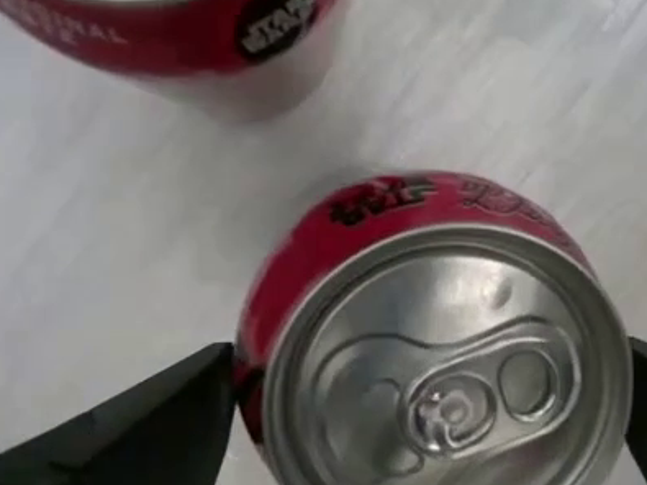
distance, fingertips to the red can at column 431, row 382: 2.4 centimetres.
